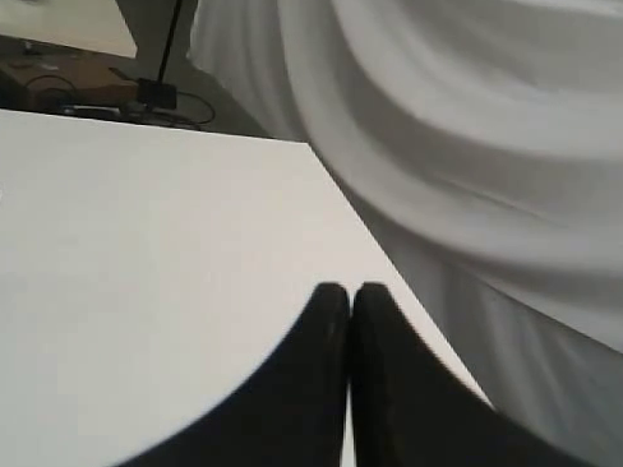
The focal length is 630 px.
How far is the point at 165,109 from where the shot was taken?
2862mm

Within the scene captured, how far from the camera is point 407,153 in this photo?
1.568 m

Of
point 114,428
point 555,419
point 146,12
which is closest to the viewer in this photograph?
point 114,428

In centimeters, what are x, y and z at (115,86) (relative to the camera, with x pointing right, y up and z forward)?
(-88.4, 66.8, 286.0)

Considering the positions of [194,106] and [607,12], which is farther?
[194,106]

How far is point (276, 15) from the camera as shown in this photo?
2067mm

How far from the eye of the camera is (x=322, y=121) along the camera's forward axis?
184.8cm

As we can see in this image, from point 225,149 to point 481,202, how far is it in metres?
0.627

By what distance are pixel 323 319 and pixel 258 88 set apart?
216.4cm

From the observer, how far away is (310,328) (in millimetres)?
97

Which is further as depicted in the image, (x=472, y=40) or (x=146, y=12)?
(x=146, y=12)

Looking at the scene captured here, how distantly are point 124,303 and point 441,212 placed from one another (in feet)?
3.115

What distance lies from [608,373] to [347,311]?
1.265 metres

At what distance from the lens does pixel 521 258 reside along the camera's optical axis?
4.333 ft

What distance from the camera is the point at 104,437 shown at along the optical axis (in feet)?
1.922

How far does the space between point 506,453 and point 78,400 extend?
23.87 inches

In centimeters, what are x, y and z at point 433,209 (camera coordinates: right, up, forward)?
(29.8, 5.7, 152.6)

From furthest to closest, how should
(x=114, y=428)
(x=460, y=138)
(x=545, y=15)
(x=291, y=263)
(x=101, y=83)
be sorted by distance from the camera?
(x=101, y=83) > (x=460, y=138) > (x=545, y=15) > (x=291, y=263) > (x=114, y=428)

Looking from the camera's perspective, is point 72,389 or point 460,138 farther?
point 460,138

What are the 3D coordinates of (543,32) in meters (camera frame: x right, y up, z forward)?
(0.461, 0.400, 1.211)

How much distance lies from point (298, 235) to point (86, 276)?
32.2 cm

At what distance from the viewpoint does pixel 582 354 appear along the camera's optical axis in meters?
1.252

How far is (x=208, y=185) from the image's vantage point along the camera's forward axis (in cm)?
98.9
